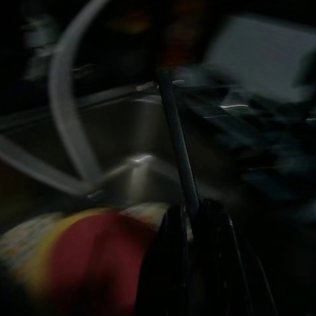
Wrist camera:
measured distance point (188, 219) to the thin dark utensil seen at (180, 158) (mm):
25
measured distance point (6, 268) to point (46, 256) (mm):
62
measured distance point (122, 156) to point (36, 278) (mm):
344
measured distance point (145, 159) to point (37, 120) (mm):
307
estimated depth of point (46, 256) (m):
0.45
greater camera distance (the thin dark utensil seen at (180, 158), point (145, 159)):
point (145, 159)
